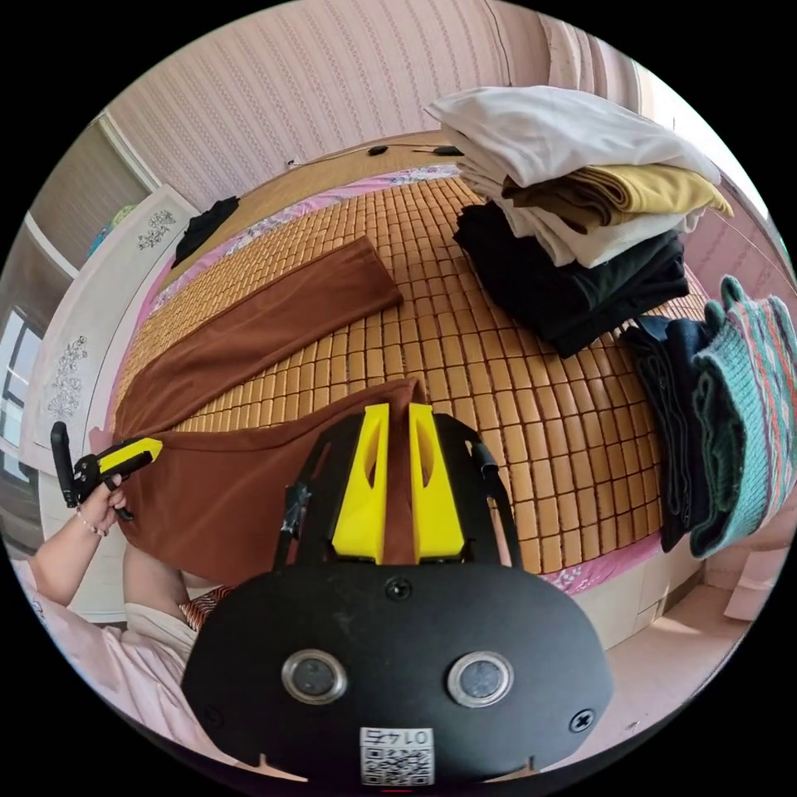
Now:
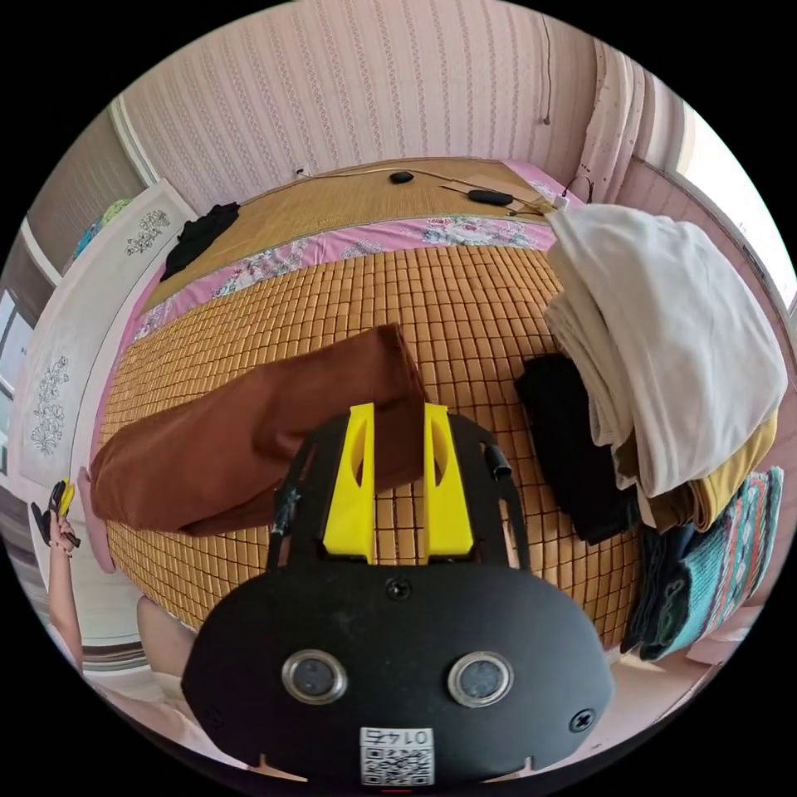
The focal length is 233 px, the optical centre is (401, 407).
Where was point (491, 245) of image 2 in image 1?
[448, 177]
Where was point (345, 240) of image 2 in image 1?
[327, 196]
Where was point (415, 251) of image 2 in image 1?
[382, 191]
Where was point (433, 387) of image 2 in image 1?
[389, 258]
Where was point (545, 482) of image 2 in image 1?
[498, 306]
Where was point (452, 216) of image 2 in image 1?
[418, 167]
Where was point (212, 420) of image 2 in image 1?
[214, 328]
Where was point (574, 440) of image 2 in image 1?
[502, 246]
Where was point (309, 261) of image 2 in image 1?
[298, 214]
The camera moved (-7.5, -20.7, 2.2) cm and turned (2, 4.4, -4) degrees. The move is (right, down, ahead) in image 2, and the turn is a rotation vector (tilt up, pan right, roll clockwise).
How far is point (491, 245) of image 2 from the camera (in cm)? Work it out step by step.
Same point in image 1: (448, 177)
Lens distortion: too large to triangulate
Depth by eye ~ 43.8 cm
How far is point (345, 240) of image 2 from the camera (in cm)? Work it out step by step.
Same point in image 1: (327, 196)
Lens distortion: too large to triangulate
Depth by eye ~ 50.0 cm
